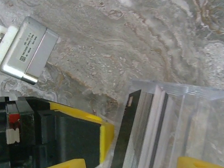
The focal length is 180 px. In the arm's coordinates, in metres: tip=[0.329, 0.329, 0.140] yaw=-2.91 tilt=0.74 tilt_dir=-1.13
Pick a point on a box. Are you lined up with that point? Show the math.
Box: at (207, 126)
Where the gripper would land, going straight down: (144, 159)
Gap right in the image ≈ 0.065 m
Gap up in the image ≈ 0.032 m
Image right, in the arm's axes = (cos(yaw), sin(yaw)) = (cos(-2.91), sin(-2.91)) = (-0.973, -0.230)
Image up, in the arm's axes = (-sin(yaw), cos(yaw)) = (0.230, -0.973)
Move = gap right × image right + gap up × image up = 0.065 × (-0.973, -0.230) + 0.032 × (0.230, -0.973) = (-0.056, -0.046) m
Target = tip + move = (0.329, 0.329) + (-0.056, -0.046) = (0.273, 0.283) m
Distance to move = √((-0.056)² + (-0.046)²) = 0.072 m
Lined up (within 0.02 m)? 0.072 ≥ 0.02, so no
